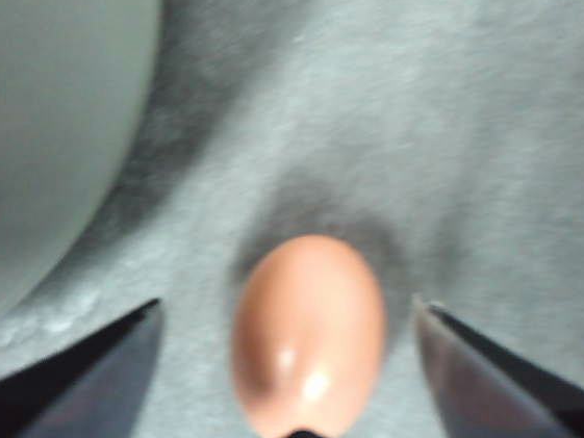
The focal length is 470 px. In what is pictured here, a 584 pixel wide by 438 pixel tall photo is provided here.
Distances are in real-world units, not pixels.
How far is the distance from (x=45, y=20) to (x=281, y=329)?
89mm

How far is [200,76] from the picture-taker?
0.534 ft

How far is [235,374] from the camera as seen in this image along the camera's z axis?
0.129m

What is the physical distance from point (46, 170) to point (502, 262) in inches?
5.09

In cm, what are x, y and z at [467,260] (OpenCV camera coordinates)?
(5.5, 1.3, 14.6)

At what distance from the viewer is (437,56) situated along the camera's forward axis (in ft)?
0.501

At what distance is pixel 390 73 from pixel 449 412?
0.103 m

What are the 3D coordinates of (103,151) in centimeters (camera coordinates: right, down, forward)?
(-5.0, -1.8, 12.6)

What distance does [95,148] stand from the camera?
0.123 m

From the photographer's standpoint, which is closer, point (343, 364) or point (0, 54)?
point (0, 54)

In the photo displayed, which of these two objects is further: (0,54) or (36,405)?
(0,54)

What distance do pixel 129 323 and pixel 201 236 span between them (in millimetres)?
52

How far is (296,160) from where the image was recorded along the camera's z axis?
0.512 feet

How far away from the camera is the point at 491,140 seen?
0.485 feet

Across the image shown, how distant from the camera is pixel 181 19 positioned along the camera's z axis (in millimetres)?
165

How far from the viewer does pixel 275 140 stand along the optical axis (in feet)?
0.517

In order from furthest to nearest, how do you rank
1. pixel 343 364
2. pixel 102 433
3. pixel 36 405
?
pixel 343 364
pixel 102 433
pixel 36 405

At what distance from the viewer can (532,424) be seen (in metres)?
0.082

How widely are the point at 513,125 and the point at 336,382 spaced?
0.315 feet

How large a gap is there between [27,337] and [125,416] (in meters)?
0.080

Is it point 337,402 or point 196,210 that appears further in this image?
point 196,210

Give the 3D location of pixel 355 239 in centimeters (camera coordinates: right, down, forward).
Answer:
(2.1, 0.7, 15.1)

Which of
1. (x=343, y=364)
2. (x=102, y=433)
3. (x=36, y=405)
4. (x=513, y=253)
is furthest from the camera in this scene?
(x=513, y=253)
